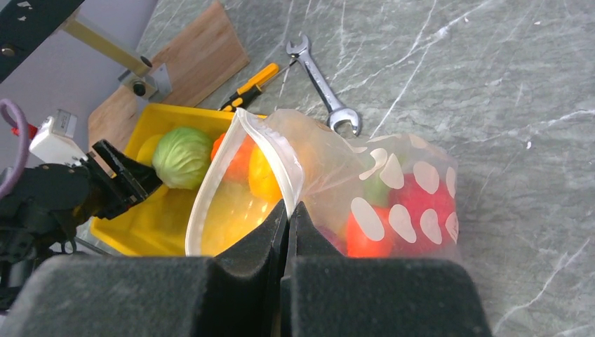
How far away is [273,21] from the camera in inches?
22.33

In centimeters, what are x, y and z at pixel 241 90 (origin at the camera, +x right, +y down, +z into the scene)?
(-10.4, -12.9, 51.7)

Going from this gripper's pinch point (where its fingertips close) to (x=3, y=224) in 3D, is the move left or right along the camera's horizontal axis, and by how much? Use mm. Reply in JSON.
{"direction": "left", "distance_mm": 290}

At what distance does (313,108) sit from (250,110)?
0.399 ft

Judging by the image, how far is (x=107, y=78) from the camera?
0.772 m

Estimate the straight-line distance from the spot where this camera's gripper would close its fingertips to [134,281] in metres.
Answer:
0.118

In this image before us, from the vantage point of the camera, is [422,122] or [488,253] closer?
[488,253]

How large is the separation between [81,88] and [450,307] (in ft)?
3.025

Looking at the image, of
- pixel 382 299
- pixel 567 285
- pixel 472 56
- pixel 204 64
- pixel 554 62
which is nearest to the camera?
pixel 382 299

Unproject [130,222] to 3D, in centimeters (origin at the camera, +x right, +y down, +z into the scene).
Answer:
(-31.6, 10.0, 55.2)

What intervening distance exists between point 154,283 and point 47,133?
1.504 feet

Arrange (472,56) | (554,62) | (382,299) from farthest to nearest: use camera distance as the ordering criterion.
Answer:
(472,56) → (554,62) → (382,299)

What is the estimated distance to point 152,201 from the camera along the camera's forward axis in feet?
1.813

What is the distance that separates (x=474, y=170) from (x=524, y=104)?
0.089 meters

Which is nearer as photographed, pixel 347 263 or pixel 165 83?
pixel 347 263

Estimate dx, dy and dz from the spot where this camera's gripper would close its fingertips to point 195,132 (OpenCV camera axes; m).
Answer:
(-0.155, -0.071, 0.304)

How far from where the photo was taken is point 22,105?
654 mm

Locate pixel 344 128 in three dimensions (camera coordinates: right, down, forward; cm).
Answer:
(5.6, -5.3, 41.9)

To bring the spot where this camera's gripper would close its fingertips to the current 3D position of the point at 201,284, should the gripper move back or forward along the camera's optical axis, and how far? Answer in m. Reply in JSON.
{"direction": "back", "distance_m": 0.116}

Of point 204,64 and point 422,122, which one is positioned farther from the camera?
point 204,64

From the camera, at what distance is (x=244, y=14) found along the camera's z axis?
615 millimetres

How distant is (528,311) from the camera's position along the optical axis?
0.890 ft

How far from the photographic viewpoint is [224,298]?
0.041 meters

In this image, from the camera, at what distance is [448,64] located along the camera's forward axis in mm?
382

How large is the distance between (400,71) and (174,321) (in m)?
0.432

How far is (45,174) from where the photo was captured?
0.308 m

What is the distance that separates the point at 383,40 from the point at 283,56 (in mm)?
171
